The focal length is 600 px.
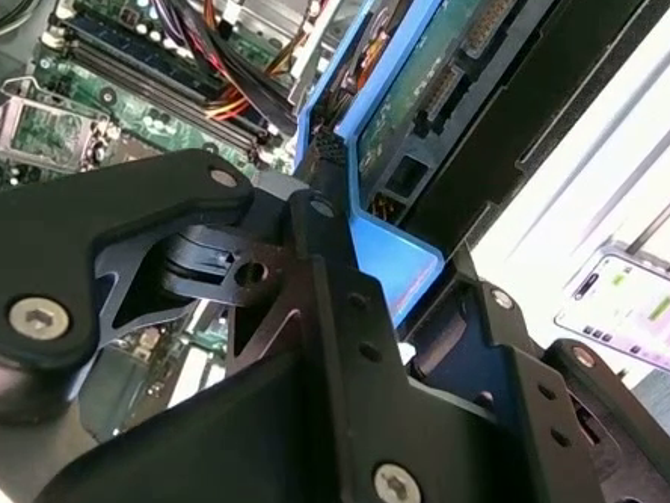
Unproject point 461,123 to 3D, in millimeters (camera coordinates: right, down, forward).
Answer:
(27, -28, 128)

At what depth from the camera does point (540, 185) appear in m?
0.430

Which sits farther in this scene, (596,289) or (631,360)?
(631,360)

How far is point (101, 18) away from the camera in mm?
368

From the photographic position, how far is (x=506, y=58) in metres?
0.120

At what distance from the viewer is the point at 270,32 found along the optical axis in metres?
0.379

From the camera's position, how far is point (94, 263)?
7.8 centimetres

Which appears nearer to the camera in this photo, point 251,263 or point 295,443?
point 295,443

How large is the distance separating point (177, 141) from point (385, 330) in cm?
35.3

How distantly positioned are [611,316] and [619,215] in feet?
0.282

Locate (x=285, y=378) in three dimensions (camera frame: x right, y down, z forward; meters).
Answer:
(-0.006, 0.017, 0.078)

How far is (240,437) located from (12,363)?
2.5cm

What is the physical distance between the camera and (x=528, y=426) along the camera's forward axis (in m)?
0.083

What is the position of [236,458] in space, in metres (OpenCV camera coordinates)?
(-0.011, 0.022, 0.065)

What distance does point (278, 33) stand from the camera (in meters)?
0.380

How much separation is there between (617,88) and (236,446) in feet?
1.319

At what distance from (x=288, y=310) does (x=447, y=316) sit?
0.153 feet

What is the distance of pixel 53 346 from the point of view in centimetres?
6.4

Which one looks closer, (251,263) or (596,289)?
(251,263)

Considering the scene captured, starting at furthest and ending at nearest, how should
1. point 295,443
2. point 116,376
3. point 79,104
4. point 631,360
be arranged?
1. point 631,360
2. point 116,376
3. point 79,104
4. point 295,443

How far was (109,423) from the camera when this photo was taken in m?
0.411

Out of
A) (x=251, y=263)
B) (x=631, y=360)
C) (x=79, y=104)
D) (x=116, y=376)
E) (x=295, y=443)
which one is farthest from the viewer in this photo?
(x=631, y=360)

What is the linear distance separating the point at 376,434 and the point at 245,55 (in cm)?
34.8
